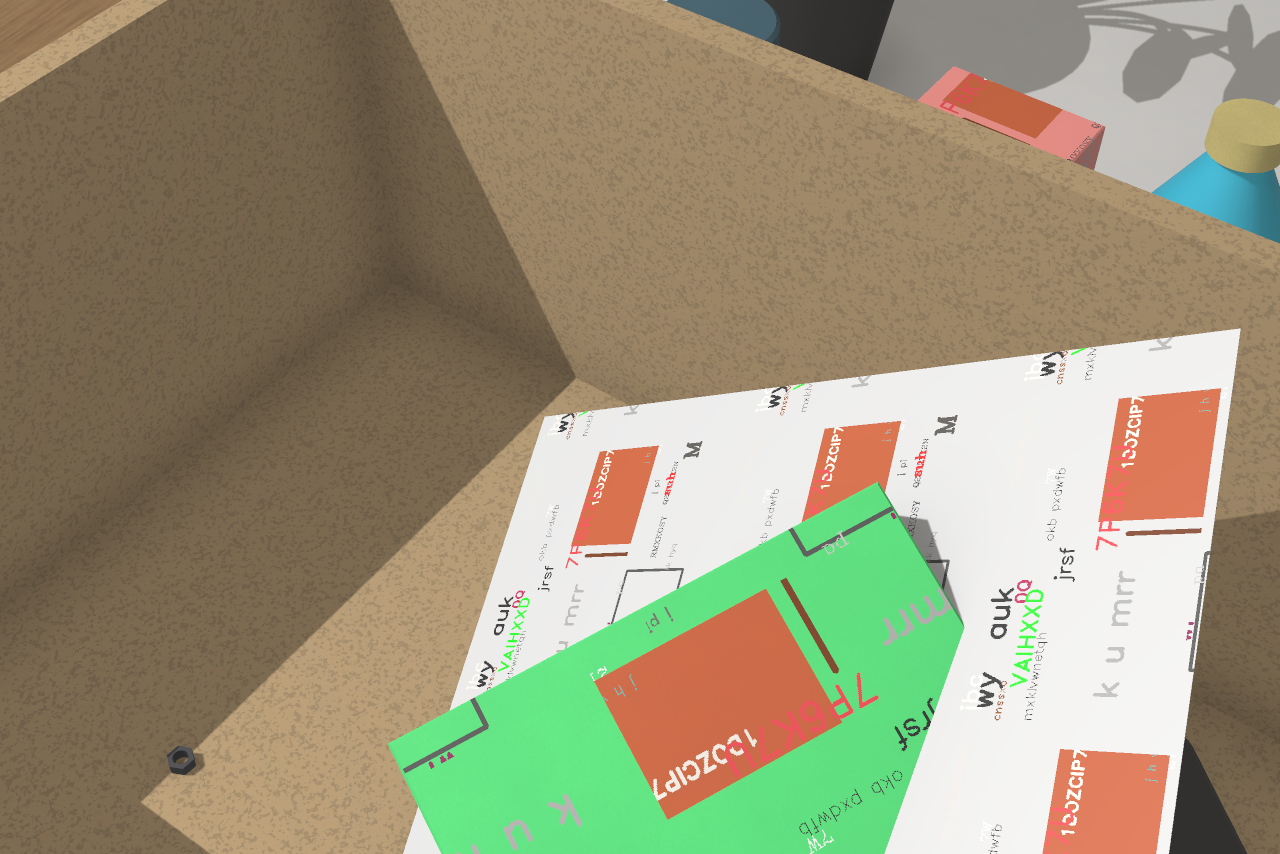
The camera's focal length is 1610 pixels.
> Let me know how far beyond the spot at pixel x=573, y=776 the nut seen at x=180, y=754 sits along the viewing direction.
16.4 cm
> What's the camera's distance to the spot at pixel x=1062, y=534?
48.0 cm
> How far does the camera sit from the spot at pixel x=933, y=345?
62.4 cm
> depth check: the spot at pixel x=247, y=518 beyond the spot at pixel x=770, y=509?
yes
> Looking at this photo, is the spot at pixel x=496, y=605 or the spot at pixel x=242, y=450 farther from where the picture was taken?
the spot at pixel x=242, y=450
> Estimate the real-world distance between the spot at pixel x=1062, y=534 and the nut seen at x=180, y=754.
35.9 cm
